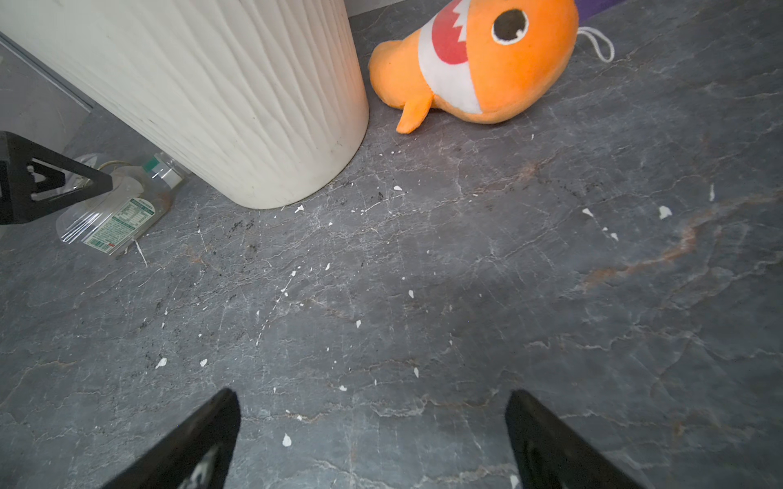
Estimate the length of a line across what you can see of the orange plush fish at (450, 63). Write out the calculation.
Physical size: about 18.9 cm
Opposite edges: (370, 73), (572, 49)
Apparent size = sqrt((572 - 370)^2 + (73 - 49)^2) = 203 px
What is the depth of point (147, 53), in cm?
16.2
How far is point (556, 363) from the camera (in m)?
0.183
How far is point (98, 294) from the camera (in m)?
0.344
